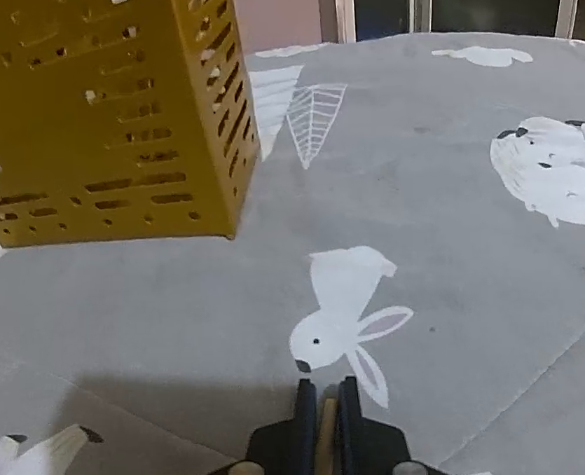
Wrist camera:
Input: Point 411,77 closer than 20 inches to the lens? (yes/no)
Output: Yes.
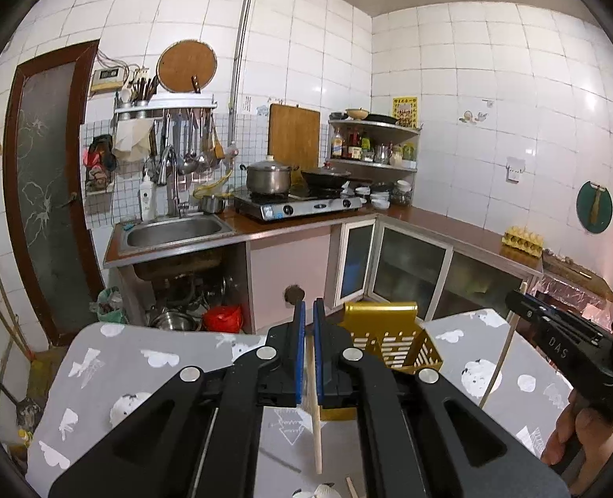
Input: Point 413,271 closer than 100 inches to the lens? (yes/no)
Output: Yes.
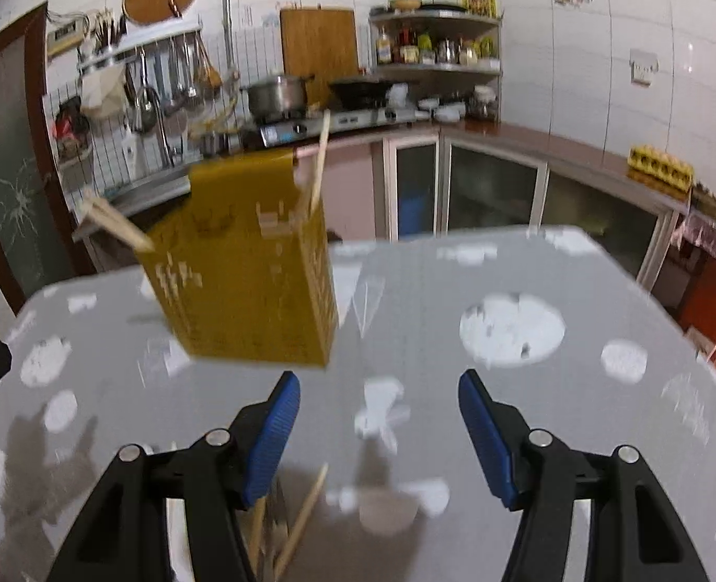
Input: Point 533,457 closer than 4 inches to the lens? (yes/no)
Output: Yes.
